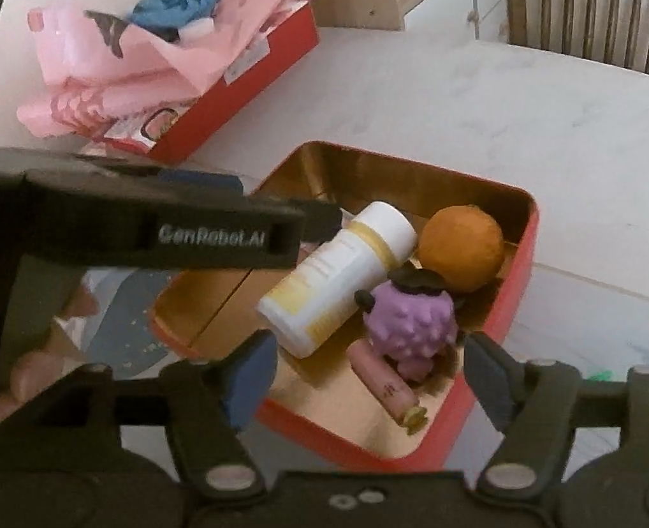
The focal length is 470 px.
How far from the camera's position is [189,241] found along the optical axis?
0.13m

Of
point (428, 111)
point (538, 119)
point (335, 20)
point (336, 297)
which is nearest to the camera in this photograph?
point (336, 297)

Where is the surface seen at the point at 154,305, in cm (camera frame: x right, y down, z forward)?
(-10.4, 2.6, 27.8)

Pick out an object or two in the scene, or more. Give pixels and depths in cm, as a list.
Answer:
- ball [463,248]: 26.2 cm
- tin [517,279]: 25.1 cm
- white table [606,126]: 37.1 cm
- knobbly toy [415,318]: 24.5 cm
- bottle [332,279]: 27.4 cm

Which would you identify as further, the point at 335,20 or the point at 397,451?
the point at 335,20

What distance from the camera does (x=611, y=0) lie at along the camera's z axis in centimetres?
77.9

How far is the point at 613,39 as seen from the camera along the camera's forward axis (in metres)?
0.84

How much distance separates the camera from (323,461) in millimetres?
257

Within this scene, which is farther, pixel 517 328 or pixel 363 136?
pixel 363 136

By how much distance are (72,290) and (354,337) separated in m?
0.18

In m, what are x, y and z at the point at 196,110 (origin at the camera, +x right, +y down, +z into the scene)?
(-0.138, -0.160, 0.473)

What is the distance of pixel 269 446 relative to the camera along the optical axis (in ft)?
0.89

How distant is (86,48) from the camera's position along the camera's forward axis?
1.217 ft

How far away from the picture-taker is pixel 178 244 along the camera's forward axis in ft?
0.42

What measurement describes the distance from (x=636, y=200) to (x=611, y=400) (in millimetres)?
311

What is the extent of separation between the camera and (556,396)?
0.253ft

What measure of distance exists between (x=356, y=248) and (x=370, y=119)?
21.9 cm

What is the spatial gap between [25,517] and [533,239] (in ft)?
0.89
